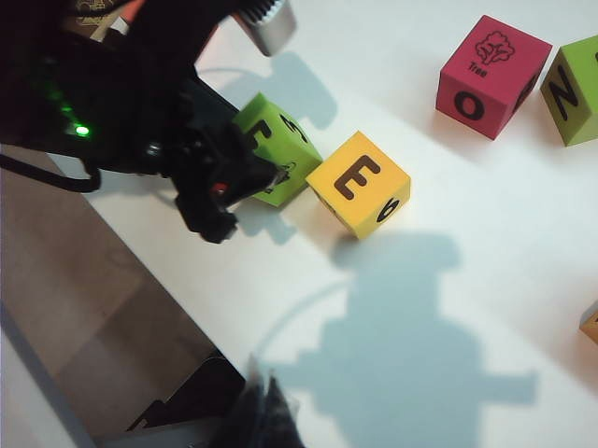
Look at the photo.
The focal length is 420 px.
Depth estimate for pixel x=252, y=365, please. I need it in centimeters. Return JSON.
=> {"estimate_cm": 31.5}
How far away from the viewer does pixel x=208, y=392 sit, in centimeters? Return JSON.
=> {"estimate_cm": 95.0}
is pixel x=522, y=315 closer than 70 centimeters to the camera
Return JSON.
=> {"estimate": true}
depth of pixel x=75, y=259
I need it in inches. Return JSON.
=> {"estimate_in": 50.8}
